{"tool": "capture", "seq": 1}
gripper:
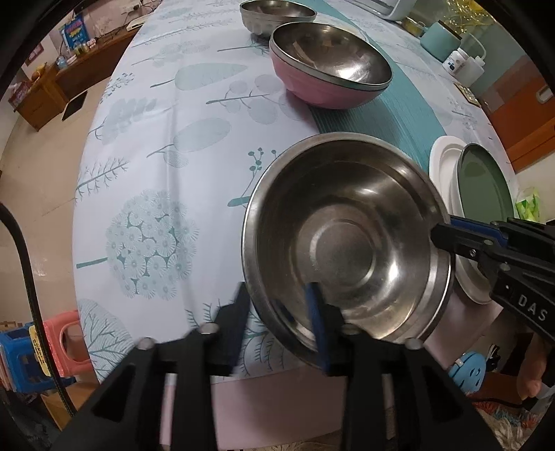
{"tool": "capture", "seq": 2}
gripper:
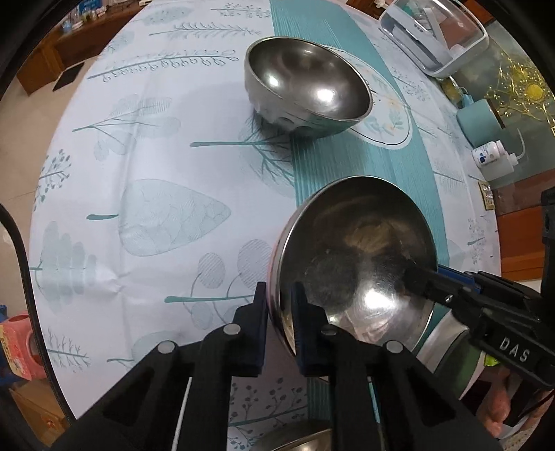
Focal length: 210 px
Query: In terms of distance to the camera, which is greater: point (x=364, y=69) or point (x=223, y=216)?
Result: point (x=364, y=69)
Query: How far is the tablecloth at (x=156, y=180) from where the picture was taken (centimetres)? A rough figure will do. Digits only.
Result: 14
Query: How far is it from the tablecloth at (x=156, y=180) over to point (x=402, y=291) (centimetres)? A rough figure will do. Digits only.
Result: 20
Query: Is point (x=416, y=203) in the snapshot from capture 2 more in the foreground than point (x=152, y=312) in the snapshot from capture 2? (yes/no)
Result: no
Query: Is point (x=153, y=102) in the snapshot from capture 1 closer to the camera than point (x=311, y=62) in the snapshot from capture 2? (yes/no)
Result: no
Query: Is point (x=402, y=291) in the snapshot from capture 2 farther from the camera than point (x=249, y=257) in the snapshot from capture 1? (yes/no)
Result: yes
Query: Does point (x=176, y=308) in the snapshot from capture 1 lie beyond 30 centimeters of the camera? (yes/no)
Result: no
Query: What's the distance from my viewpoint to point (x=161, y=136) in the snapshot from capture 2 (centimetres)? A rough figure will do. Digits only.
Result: 15
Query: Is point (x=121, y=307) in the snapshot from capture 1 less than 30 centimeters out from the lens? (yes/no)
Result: yes
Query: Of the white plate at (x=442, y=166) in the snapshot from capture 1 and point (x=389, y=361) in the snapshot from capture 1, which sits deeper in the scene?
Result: white plate at (x=442, y=166) in the snapshot from capture 1
